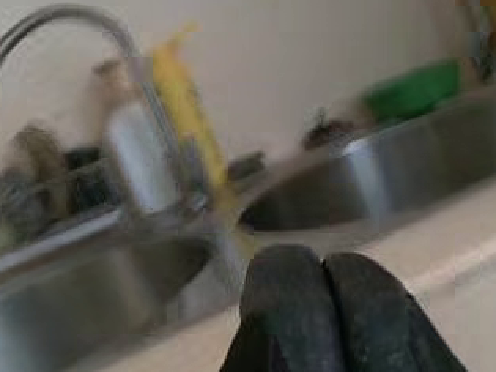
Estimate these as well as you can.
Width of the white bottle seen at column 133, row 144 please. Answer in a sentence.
The true width of the white bottle seen at column 133, row 144 is 6.6 centimetres.

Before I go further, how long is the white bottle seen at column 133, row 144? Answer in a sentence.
Judging from the image, the white bottle seen at column 133, row 144 is about 18.7 centimetres long.

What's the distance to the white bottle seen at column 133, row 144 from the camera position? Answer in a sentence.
Seen from the camera, the white bottle seen at column 133, row 144 lies at a depth of 76.3 centimetres.

